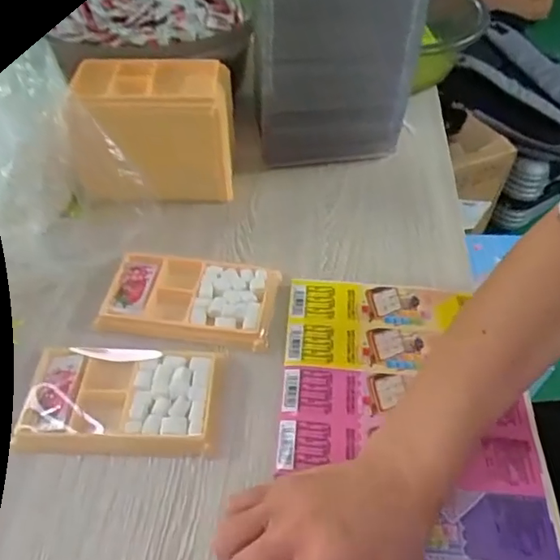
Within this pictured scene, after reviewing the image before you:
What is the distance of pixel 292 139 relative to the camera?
1.773ft

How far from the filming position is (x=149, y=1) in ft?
2.256

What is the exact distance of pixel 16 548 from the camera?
31.6 cm

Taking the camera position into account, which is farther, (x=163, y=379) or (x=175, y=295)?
(x=175, y=295)

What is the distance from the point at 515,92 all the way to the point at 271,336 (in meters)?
1.239

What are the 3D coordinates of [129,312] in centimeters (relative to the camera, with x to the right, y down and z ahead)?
(-12.0, 2.6, 42.4)

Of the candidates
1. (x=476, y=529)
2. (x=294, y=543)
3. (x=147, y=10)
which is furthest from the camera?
(x=147, y=10)

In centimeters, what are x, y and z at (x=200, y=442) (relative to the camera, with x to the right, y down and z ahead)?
(-5.3, 10.8, 35.3)

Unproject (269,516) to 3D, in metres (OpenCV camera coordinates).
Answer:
(-0.005, 0.124, 0.279)

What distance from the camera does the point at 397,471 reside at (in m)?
0.291

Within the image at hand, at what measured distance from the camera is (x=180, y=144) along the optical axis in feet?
1.588

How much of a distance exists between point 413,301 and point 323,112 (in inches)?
8.34

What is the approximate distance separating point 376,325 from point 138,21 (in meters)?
0.515

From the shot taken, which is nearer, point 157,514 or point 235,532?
point 235,532

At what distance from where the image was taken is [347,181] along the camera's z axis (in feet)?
1.948

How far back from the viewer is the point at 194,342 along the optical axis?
1.353 feet

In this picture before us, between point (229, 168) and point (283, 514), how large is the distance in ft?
1.044

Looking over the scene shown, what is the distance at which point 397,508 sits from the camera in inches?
11.01

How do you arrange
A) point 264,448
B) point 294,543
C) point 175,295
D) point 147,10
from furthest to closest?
point 147,10 > point 175,295 > point 264,448 > point 294,543

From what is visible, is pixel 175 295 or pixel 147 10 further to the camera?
pixel 147 10

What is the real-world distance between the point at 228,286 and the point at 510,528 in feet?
0.842

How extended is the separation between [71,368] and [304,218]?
0.292 meters

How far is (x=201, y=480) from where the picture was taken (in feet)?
1.127
